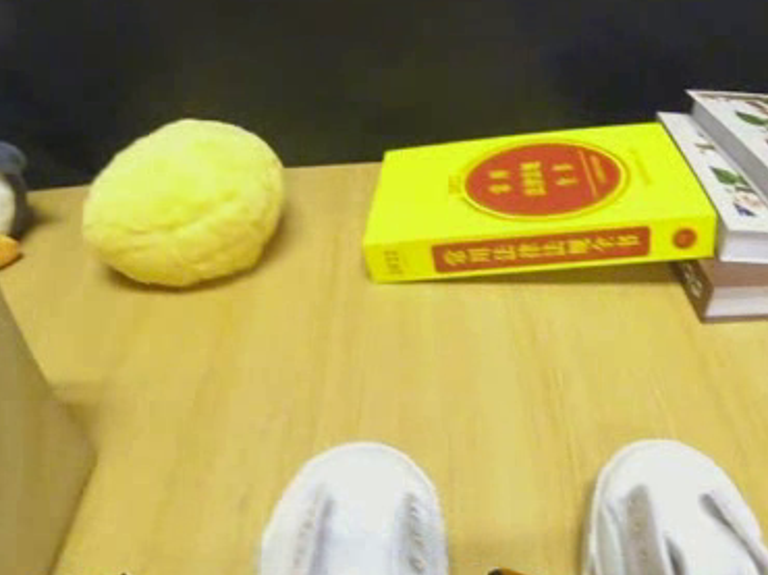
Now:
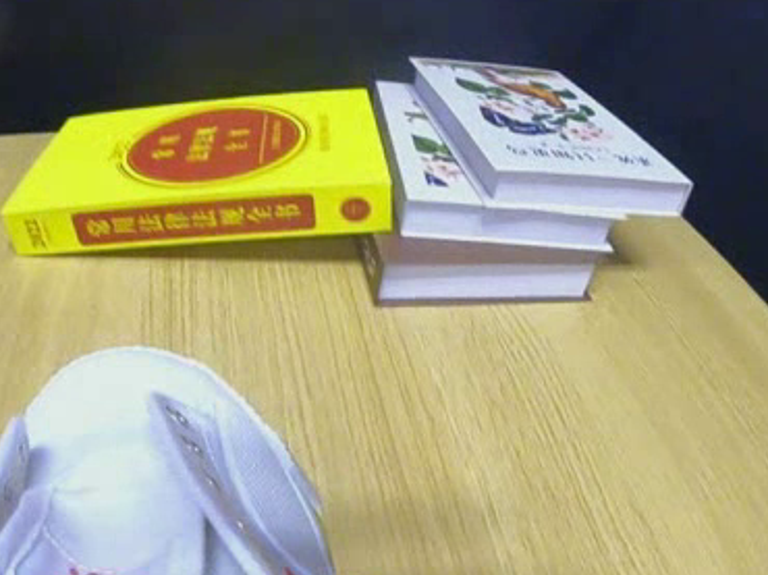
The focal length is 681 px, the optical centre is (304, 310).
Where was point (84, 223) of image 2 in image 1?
[442, 253]
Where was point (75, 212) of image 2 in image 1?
[434, 244]
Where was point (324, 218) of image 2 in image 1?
[658, 247]
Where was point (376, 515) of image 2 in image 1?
hidden
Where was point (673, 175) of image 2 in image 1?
out of view
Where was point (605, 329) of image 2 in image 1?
out of view
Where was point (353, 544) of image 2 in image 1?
hidden
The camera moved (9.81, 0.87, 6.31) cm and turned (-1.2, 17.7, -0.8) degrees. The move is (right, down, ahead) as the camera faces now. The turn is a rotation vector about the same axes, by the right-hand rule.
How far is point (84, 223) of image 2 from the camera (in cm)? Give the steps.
Match in image 1: (442, 253)
Lens distortion: too large to triangulate
Depth ~ 44.9 cm
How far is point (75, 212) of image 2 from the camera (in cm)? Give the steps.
Match in image 1: (434, 244)
Lens distortion: too large to triangulate
Depth ~ 44.4 cm
